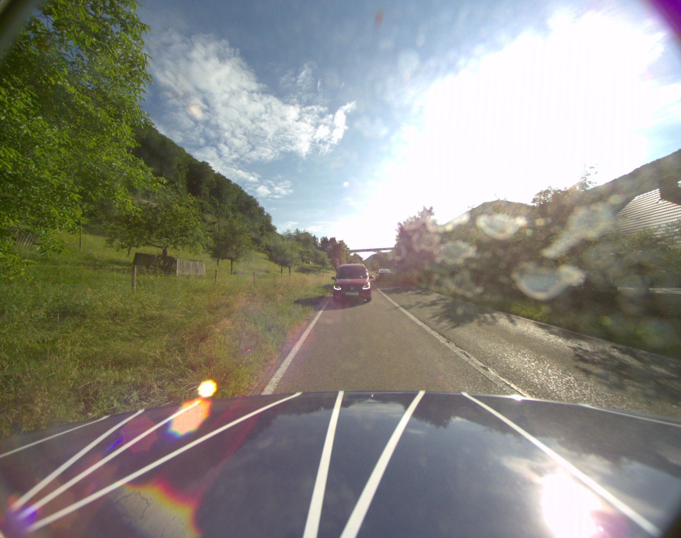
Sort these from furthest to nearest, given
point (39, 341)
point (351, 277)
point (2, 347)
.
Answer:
1. point (351, 277)
2. point (39, 341)
3. point (2, 347)

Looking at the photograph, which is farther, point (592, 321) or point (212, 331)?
point (592, 321)

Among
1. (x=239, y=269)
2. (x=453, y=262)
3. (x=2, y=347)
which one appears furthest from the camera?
(x=239, y=269)

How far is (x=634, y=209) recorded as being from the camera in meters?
19.8

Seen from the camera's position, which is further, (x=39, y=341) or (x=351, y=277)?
(x=351, y=277)

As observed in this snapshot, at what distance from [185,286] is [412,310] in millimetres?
8464

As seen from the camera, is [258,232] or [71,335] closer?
[71,335]

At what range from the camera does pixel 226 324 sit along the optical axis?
615 centimetres

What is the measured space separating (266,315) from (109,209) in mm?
4644

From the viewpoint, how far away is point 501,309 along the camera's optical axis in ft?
26.8

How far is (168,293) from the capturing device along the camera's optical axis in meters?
7.70

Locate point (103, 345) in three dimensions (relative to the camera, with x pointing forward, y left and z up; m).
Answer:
(4.31, 4.30, -1.34)

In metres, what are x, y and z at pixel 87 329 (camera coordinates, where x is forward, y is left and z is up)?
(4.41, 4.70, -1.06)

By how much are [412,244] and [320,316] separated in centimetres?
2268

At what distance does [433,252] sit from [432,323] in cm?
1493

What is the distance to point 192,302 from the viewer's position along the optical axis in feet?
23.1

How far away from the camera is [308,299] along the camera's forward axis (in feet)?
40.1

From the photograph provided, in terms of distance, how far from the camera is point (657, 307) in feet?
22.3

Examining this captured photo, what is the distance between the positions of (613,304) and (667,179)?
790 inches

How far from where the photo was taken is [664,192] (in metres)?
17.4

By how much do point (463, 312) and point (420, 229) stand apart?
21212mm

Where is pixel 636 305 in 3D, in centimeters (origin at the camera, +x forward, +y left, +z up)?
(724, -892, -103)

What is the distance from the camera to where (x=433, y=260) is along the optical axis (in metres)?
24.5
